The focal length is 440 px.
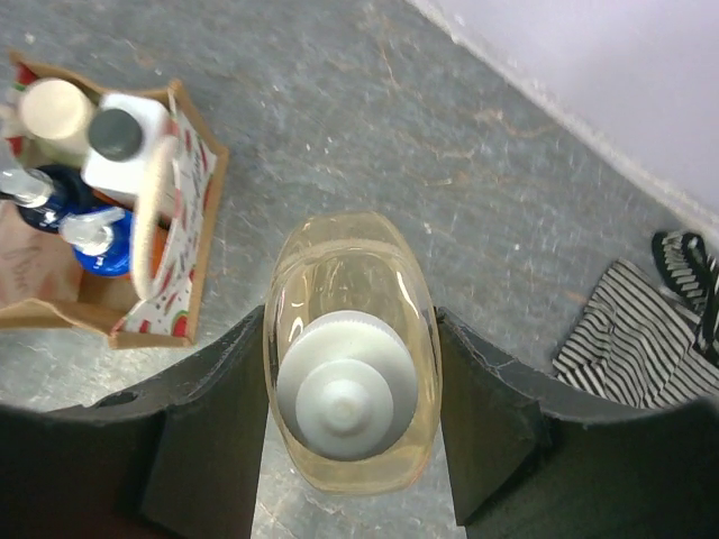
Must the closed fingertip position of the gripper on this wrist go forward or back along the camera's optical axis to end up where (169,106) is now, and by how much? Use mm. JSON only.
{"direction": "forward", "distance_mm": 196}

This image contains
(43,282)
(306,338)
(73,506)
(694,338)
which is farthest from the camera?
(694,338)

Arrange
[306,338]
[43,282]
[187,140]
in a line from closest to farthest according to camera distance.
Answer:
[306,338], [187,140], [43,282]

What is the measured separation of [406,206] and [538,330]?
0.21 m

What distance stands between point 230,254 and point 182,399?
0.42 m

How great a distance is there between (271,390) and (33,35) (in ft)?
1.89

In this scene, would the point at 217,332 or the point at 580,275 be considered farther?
the point at 580,275

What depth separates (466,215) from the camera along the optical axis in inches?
20.11

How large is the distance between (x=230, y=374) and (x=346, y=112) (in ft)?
1.53

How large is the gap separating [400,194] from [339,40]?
19.9cm

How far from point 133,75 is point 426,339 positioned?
1.696 feet

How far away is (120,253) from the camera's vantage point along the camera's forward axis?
0.34 metres

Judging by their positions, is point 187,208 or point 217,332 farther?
point 217,332

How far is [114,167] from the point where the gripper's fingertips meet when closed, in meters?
0.26

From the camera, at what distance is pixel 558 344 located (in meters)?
0.51

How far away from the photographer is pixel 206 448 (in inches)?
3.07

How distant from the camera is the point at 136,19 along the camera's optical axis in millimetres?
498

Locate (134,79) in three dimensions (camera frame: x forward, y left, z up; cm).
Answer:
(49.1, 25.4, 21.7)

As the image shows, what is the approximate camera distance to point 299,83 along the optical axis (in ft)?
1.67

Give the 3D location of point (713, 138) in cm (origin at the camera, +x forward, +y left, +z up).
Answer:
(45.1, -36.8, 13.7)

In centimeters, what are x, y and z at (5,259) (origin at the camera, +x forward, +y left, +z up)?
(36.4, 29.7, 0.9)

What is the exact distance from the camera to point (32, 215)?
1.066ft

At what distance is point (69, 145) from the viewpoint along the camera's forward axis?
1.089ft

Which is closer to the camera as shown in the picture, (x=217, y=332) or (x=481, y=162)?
(x=217, y=332)

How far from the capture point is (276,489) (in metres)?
0.46

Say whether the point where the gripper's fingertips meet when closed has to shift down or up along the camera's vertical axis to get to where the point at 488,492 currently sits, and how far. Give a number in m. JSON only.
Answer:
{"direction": "down", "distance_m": 0.027}

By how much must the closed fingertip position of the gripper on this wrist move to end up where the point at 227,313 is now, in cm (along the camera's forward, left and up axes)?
(32.5, 14.1, -3.0)
